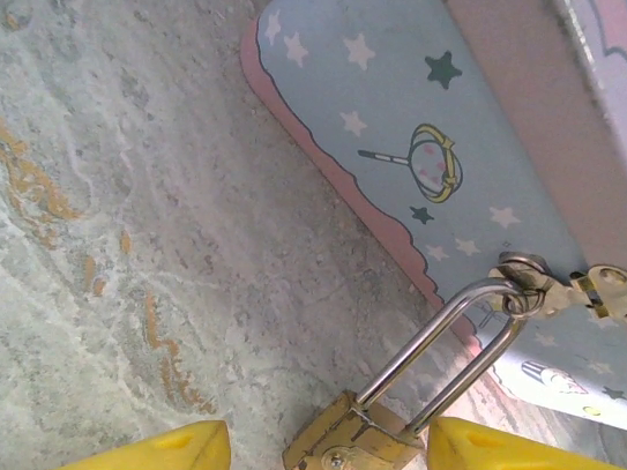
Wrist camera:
Operator: To drag a selection box from the center of the small brass-gold padlock near (349, 452) to the center of the small silvery metal hasp near (591, 290) in top-origin pixel coordinates, would the y displacement be negative or positive? Return JSON.
Robot: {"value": "negative"}
Operator: From the camera's view, which side of the small silvery metal hasp near (591, 290) faces away from the small brass-gold padlock near (349, 452), left or right, so a sideways reach there won't hit the small brass-gold padlock near (349, 452)? Return JSON.
Robot: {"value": "right"}
Operator: In OpenGL-style texture coordinates with v = 0 at the bottom of the image, which has the greater v, the small brass-gold padlock near (349, 452) or the small silvery metal hasp near (591, 290)? Return JSON.
Robot: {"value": "the small silvery metal hasp"}
Operator: Counting items across the picture from one side, which side, right or left, should you count from for the small silvery metal hasp near (591, 290) to be counted after the small brass-gold padlock near (349, 452)? Return JSON.
Robot: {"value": "left"}
